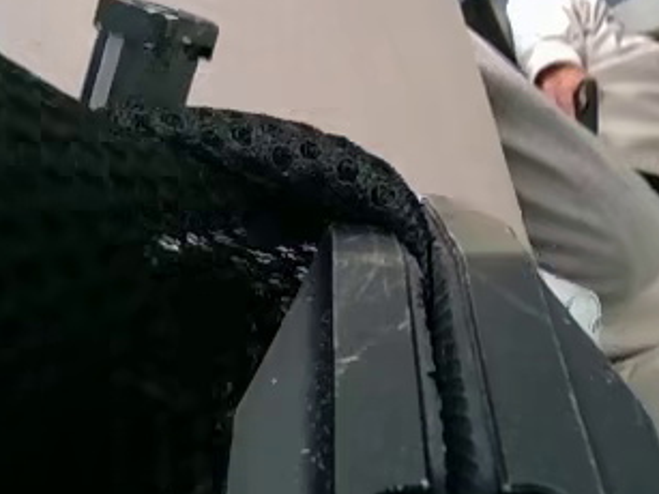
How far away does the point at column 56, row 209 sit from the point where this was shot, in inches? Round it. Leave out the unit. 3
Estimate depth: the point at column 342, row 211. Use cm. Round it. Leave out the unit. 9
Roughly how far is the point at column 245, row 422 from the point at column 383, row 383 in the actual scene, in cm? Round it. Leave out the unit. 1
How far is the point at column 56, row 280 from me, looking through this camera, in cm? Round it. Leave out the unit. 7
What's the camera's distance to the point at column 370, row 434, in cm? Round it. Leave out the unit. 6
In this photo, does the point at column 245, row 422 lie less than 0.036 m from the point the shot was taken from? no
